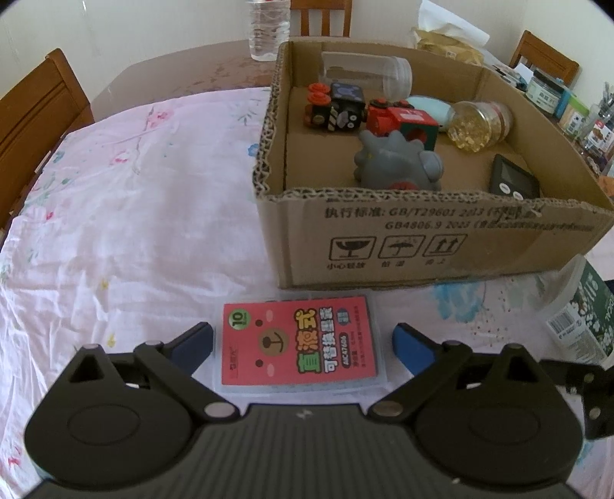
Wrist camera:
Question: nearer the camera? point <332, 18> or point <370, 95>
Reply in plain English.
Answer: Point <370, 95>.

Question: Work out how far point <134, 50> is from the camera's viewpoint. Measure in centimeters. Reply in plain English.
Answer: Approximately 82.9 cm.

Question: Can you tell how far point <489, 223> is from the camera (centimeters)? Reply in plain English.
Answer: Point <489, 223> sits about 11.4 cm away.

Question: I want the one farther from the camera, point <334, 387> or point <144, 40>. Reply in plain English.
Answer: Looks like point <144, 40>.

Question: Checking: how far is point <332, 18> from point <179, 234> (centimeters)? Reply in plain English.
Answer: Around 115.1 cm, point to point.

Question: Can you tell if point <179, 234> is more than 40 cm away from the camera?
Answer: Nope

